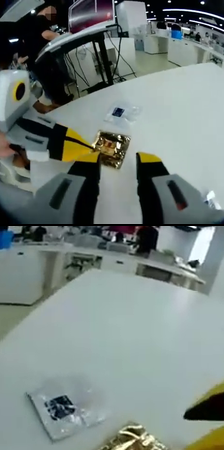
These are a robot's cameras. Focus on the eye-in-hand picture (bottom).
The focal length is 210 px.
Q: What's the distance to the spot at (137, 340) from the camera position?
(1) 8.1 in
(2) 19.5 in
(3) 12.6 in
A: 3
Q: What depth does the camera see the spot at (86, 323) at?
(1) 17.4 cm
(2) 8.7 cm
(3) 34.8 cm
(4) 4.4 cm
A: 3
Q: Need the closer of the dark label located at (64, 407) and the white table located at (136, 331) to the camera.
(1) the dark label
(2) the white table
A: 1
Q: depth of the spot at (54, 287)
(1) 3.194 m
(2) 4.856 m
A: 1
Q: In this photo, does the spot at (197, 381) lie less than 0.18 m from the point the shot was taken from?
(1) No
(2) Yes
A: 1
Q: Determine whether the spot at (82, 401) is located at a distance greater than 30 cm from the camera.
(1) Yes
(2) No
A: 2
